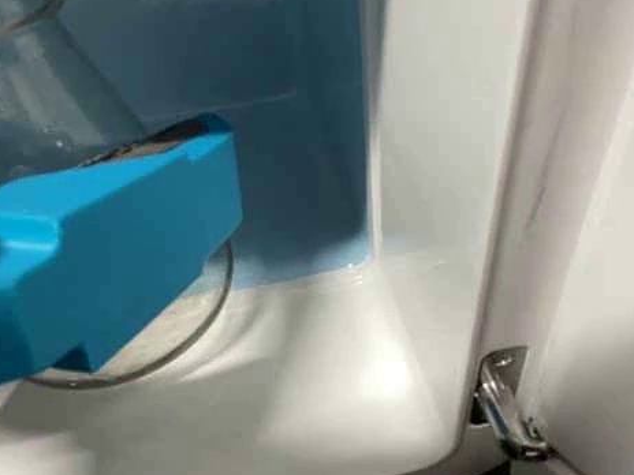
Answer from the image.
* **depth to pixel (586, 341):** 11.4 centimetres.
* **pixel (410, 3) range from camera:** 12.7 centimetres.
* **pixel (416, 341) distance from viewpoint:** 18.1 centimetres.
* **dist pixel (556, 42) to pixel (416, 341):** 11.4 centimetres.
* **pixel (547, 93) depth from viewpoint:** 9.1 centimetres.
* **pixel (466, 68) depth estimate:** 10.5 centimetres.
